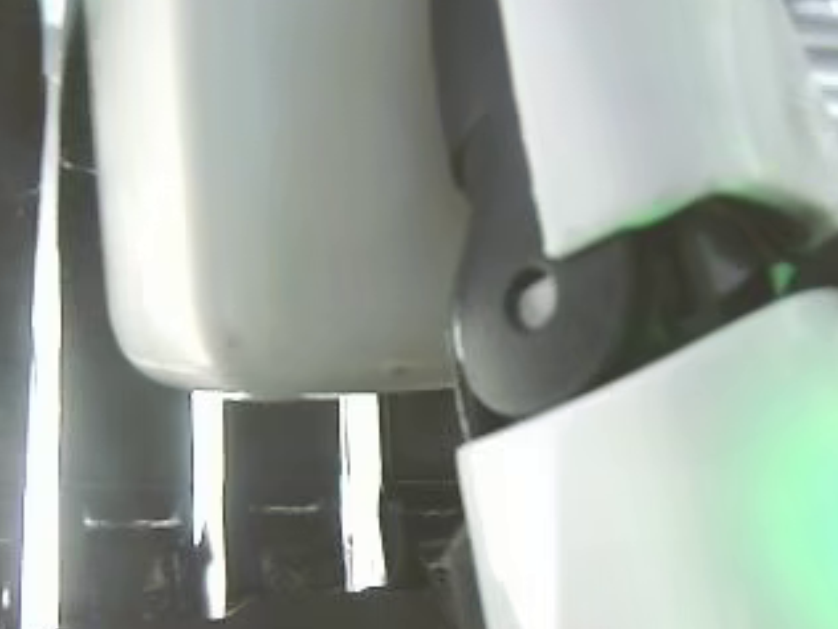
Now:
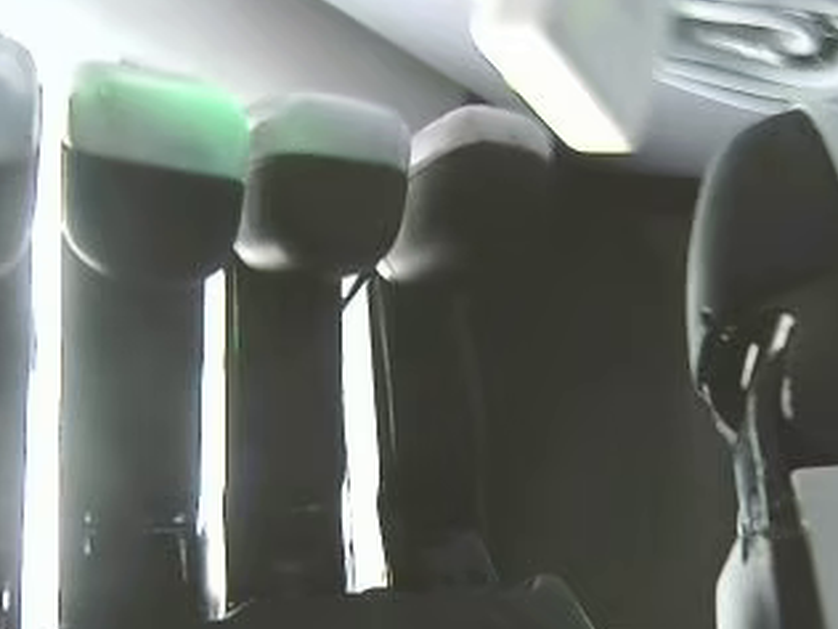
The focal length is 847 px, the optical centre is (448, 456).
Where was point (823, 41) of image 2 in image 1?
out of view
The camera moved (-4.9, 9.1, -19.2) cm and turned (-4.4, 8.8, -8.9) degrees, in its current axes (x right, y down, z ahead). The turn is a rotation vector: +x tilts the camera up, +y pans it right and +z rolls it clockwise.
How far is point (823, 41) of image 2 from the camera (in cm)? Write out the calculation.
Match in image 1: out of view, so can't triangulate
Depth by eye ≈ 38.7 cm
